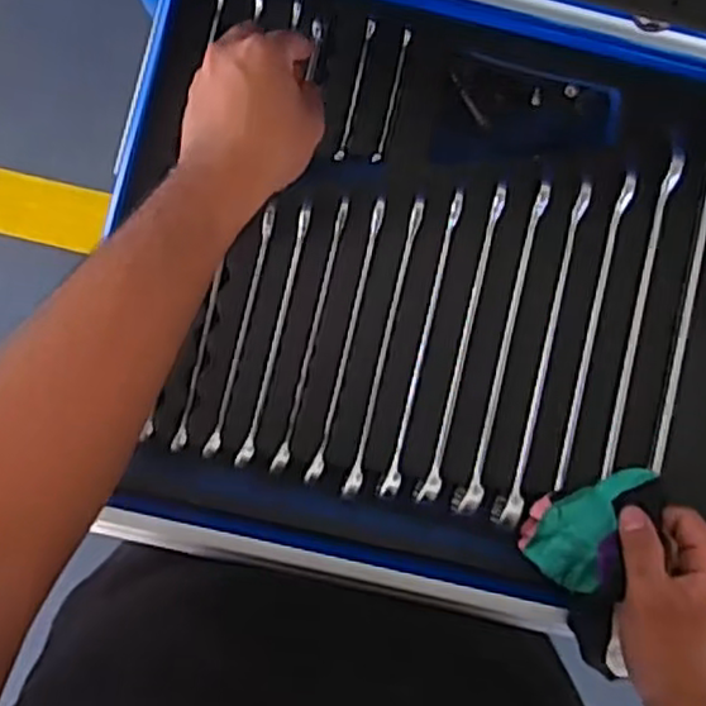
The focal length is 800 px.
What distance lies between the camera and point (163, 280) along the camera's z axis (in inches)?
15.97

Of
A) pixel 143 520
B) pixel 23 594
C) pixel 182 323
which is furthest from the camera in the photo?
pixel 143 520

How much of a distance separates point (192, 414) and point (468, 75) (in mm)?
315

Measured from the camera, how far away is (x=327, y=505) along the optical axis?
22.59 inches

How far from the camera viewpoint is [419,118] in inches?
21.63

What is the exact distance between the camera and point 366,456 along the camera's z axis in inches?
22.65

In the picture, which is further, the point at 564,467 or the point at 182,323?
the point at 564,467

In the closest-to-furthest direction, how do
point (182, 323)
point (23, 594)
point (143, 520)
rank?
point (23, 594) < point (182, 323) < point (143, 520)

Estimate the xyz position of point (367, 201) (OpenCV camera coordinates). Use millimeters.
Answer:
(10, -107, 552)

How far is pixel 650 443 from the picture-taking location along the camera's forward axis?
0.58 m

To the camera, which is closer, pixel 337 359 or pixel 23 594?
pixel 23 594

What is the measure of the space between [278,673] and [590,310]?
0.32 metres

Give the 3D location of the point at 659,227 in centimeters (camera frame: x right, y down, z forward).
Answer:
(21.8, -9.1, 56.7)

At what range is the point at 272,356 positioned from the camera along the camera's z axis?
56.6cm

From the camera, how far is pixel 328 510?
0.57 metres

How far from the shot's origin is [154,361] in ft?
1.35

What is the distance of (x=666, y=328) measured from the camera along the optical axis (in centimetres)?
57.8

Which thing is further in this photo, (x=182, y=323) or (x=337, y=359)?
(x=337, y=359)

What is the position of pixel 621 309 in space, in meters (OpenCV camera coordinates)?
(0.191, -0.034, 0.577)

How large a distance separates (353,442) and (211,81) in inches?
10.33

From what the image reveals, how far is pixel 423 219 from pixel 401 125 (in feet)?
0.22

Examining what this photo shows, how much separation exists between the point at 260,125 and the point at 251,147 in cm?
1.5

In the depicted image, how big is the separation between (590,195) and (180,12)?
1.039ft
